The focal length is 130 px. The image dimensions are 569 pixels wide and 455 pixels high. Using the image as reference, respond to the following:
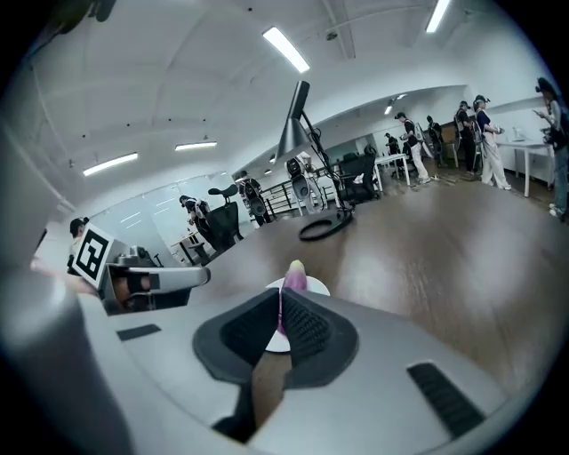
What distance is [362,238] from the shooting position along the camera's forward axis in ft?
1.074

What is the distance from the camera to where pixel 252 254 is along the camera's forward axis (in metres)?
0.514

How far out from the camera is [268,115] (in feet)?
10.165

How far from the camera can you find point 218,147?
4.099 m

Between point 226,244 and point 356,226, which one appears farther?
point 226,244

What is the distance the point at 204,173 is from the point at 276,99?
3180mm

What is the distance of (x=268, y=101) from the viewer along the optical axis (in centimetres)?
279.2

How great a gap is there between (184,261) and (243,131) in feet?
13.983

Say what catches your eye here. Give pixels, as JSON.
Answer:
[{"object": "eggplant", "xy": [294, 275]}]

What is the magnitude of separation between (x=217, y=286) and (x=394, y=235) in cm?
51.5

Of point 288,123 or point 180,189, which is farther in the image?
point 180,189

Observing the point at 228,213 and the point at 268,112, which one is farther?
the point at 268,112

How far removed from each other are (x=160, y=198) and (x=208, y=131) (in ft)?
8.022

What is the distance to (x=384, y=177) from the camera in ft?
11.463

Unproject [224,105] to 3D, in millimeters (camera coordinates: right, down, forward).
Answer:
(-1559, -3118, 2655)

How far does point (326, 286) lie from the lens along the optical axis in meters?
0.234

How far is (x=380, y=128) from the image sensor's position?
3.281 meters

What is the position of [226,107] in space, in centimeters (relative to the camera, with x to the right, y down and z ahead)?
(-154.7, -311.7, 275.9)
